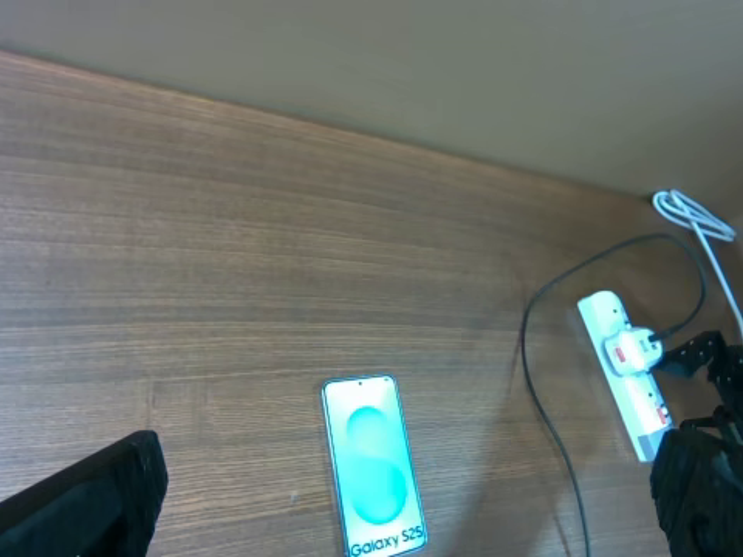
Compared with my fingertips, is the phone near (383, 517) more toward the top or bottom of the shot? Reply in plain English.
The phone near (383, 517) is nearer the bottom of the shot than the fingertips.

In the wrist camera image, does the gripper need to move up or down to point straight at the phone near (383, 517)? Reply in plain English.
I'd say down.

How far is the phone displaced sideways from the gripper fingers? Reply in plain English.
That's 24 millimetres to the left.

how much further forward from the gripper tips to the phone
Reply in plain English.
210 millimetres.

